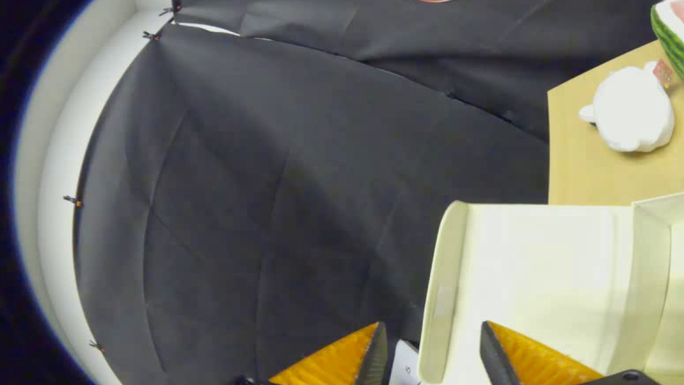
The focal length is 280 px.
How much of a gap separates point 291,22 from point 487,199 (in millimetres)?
927

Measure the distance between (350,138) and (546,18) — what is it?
652 millimetres

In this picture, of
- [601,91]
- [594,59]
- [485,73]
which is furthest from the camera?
[485,73]

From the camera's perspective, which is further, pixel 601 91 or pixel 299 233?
pixel 299 233

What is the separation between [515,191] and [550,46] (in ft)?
1.890

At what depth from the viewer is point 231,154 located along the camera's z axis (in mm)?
810

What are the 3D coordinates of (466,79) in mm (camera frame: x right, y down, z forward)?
(349, -404, 740)

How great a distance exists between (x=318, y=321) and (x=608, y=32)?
3.998 ft

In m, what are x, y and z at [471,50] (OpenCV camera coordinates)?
(0.315, -0.454, 0.627)

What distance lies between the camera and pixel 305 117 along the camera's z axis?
823 mm

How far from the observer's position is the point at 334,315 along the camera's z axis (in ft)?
2.681

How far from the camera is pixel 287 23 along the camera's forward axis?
0.735 meters

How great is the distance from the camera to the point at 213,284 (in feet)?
2.550

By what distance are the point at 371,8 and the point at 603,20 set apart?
0.582 m

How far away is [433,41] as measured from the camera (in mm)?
648

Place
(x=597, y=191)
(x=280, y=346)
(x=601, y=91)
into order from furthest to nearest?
(x=280, y=346) → (x=597, y=191) → (x=601, y=91)

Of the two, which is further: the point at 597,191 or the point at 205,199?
the point at 205,199

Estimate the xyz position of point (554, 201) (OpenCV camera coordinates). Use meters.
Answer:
(0.438, 0.021, 0.473)

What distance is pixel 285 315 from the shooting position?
79.7 cm

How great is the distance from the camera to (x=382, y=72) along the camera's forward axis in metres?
0.825

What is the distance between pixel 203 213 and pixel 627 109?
102.3 centimetres

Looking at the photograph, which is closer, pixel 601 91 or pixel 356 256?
pixel 601 91

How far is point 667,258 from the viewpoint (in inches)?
6.59
